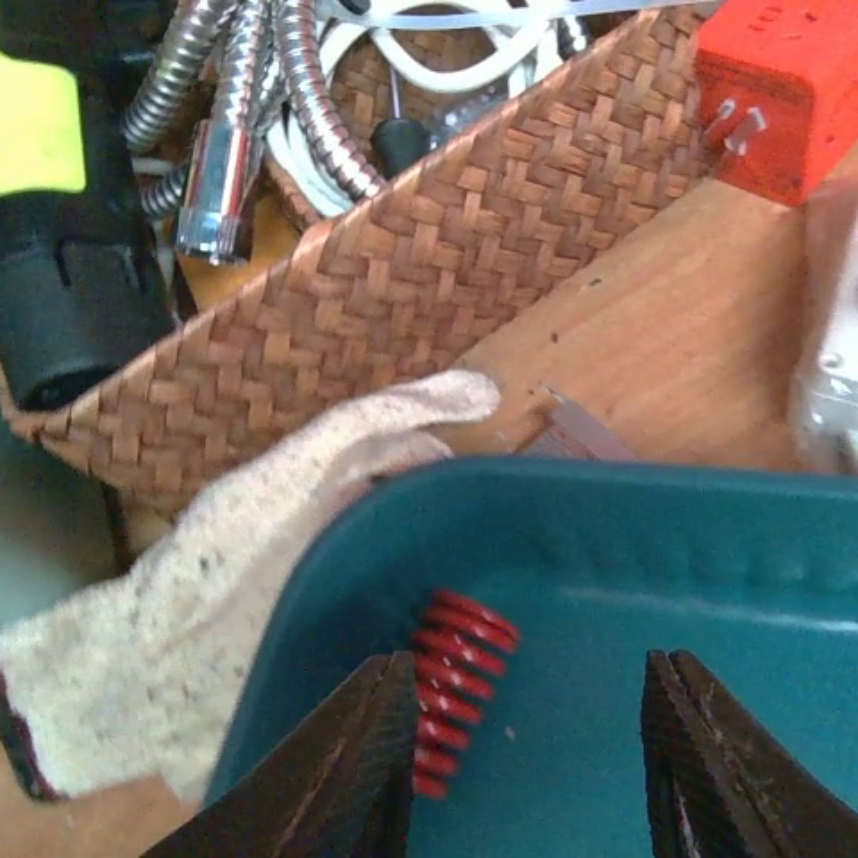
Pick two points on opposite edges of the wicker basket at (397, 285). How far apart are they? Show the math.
True span: about 24.7 cm
Edge pixels: (78, 468), (696, 98)
Span in pixels = sqrt((696 - 78)^2 + (468 - 98)^2) = 720 px
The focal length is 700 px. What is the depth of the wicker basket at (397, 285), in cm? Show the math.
Distance from the camera = focal length * true span / span in pixels = 700 * 24.7 / 720 = 24.0 cm
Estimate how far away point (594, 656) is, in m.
0.213
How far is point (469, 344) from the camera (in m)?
0.272
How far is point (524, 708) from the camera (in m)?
0.210
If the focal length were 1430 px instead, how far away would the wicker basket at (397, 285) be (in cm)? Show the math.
Distance from the camera = focal length * true span / span in pixels = 1430 * 24.7 / 720 = 49.1 cm
